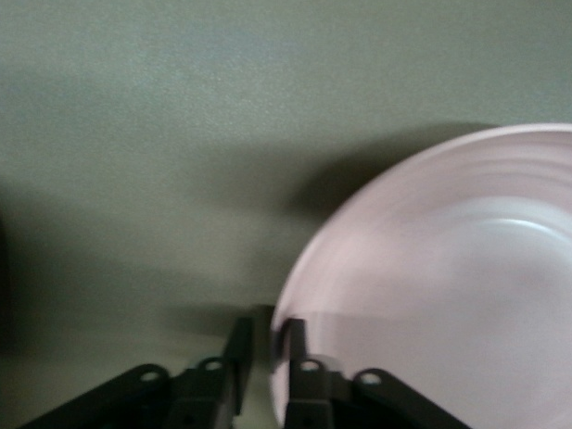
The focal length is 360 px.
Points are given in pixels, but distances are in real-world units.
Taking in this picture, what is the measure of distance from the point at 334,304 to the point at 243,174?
7.1cm

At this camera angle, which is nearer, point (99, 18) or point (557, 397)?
point (99, 18)

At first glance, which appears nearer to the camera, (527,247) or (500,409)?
(527,247)

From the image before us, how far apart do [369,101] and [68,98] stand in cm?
12.8

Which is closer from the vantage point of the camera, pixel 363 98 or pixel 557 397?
pixel 363 98

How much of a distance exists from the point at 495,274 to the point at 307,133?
0.336 feet

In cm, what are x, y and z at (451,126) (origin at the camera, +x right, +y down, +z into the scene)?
(6.9, -3.7, 14.8)

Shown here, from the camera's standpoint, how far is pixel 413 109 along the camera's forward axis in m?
0.148

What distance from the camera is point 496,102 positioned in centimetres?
14.5

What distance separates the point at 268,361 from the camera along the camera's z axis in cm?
17.9

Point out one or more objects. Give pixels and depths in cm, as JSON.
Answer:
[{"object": "pink plate", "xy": [454, 279], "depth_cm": 15.6}]

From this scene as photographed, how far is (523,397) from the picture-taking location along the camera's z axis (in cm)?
17.0

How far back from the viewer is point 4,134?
0.159 metres

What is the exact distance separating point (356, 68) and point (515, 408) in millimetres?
177

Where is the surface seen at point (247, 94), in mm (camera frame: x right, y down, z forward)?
(-16, -50, 150)

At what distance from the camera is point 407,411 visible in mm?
96

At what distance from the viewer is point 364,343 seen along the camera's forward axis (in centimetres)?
16.5

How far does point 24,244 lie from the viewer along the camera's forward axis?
170 mm
